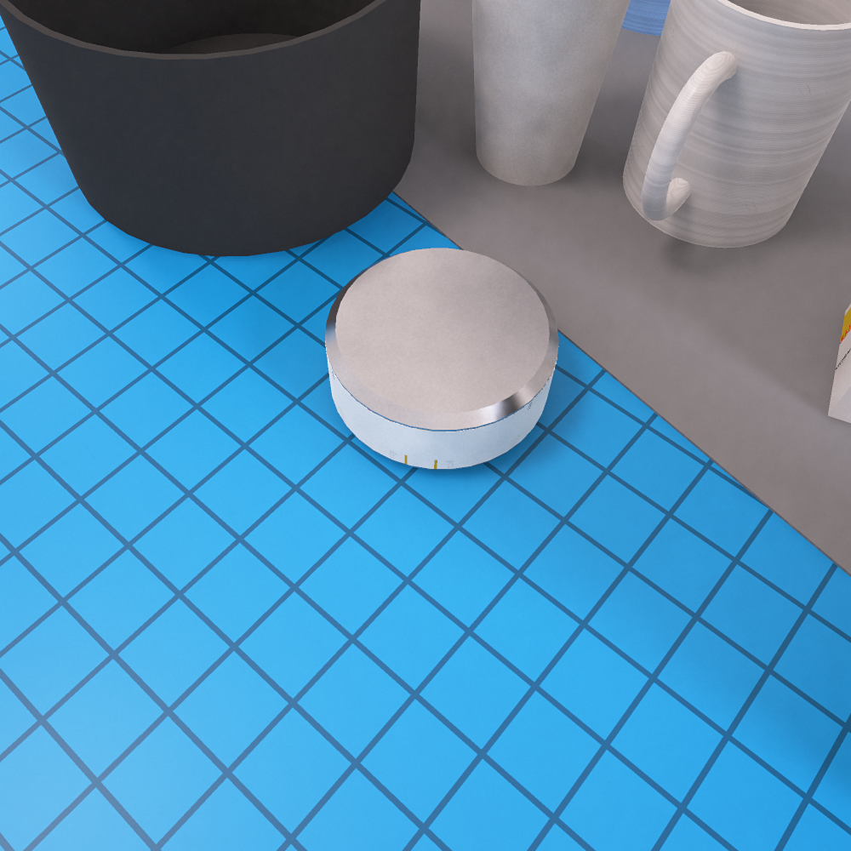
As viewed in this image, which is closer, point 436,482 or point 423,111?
point 436,482

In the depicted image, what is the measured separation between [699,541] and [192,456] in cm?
18.6

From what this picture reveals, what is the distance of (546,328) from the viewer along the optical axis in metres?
0.296

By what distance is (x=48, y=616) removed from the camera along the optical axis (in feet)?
0.886

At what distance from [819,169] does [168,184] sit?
0.303 meters

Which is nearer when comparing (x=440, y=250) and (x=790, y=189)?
(x=440, y=250)

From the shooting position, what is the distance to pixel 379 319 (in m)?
0.297

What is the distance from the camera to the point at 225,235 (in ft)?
1.140

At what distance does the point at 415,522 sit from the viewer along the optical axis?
29.2 cm

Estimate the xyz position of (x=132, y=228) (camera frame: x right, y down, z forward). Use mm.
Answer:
(-128, -86, 358)

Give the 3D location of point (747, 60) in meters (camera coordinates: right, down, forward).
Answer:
(0.116, -0.132, 0.297)

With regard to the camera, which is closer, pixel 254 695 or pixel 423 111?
pixel 254 695

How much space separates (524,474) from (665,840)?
0.412 ft

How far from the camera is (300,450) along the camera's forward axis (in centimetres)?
30.7

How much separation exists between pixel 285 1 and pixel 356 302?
22.1 centimetres

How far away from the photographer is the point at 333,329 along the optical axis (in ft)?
0.968

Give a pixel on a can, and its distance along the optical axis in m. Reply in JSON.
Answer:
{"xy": [441, 357], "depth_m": 0.288}

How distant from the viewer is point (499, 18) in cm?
31.9
